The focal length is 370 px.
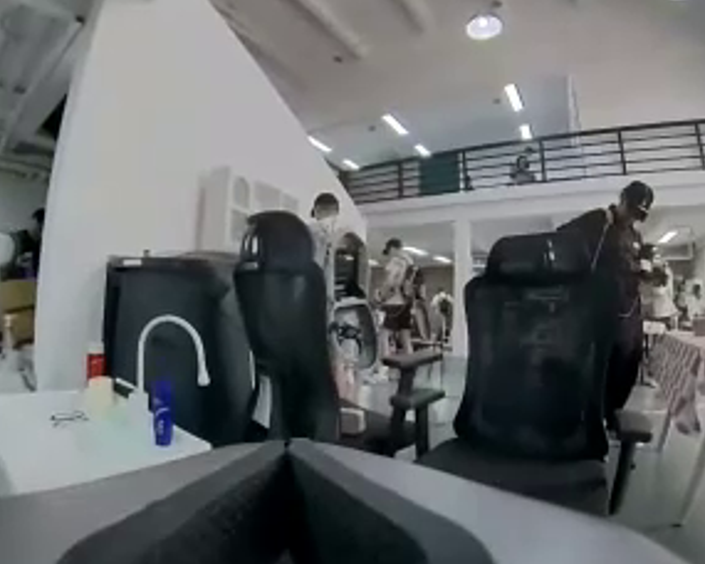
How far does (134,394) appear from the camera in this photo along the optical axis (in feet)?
3.187

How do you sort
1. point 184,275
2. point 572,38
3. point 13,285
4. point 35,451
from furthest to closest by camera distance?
point 572,38, point 13,285, point 184,275, point 35,451

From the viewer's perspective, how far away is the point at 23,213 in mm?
3634

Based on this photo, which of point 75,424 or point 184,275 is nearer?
point 75,424

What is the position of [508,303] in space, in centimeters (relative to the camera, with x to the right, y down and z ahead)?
(53.6, 7.4, 127.0)

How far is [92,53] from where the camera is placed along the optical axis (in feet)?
4.080

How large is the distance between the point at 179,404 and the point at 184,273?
1.669ft

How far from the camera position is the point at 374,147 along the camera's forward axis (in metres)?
9.319

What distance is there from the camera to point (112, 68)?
133.6 cm

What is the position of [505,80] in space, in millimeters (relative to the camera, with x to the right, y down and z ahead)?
(2947, -3664, 6304)

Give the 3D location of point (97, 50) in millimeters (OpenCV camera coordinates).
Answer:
(-1119, -1053, 1259)

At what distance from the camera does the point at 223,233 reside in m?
2.732

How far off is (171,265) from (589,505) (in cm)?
146.9

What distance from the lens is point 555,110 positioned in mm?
6877

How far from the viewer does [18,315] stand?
1.985 m

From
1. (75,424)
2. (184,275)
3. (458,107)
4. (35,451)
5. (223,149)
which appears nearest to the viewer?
(35,451)

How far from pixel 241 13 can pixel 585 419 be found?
7335 millimetres

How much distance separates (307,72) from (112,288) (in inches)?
296.56

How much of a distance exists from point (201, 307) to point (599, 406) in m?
1.384

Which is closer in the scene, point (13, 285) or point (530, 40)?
point (13, 285)

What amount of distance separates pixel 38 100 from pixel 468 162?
6.566m

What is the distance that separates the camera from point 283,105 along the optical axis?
3.747 meters

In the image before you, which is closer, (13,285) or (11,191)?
(13,285)
